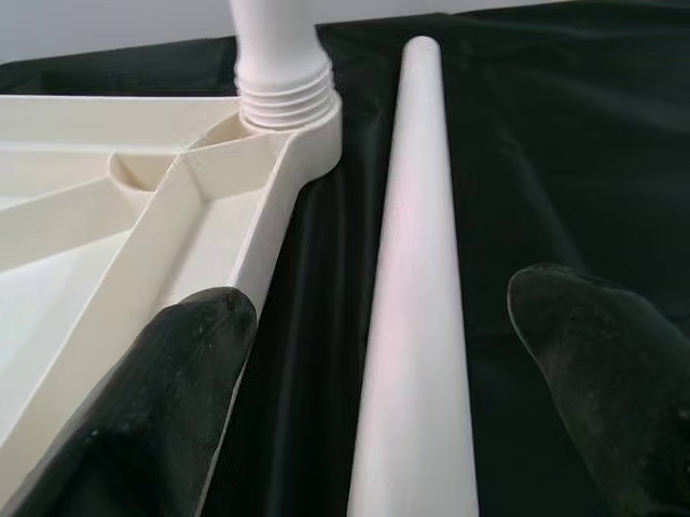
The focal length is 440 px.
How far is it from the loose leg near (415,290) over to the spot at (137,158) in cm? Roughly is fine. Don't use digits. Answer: eighteen centimetres
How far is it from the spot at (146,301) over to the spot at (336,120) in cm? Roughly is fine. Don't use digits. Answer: fourteen centimetres
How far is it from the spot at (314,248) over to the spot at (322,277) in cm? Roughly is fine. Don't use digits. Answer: two centimetres
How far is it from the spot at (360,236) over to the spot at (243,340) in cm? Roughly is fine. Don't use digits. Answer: fourteen centimetres
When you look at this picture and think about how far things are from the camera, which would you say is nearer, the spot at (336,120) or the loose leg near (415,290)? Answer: the loose leg near (415,290)
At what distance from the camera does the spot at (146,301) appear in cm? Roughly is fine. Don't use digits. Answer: nineteen centimetres
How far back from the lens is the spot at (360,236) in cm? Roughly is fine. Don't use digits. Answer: twenty-two centimetres
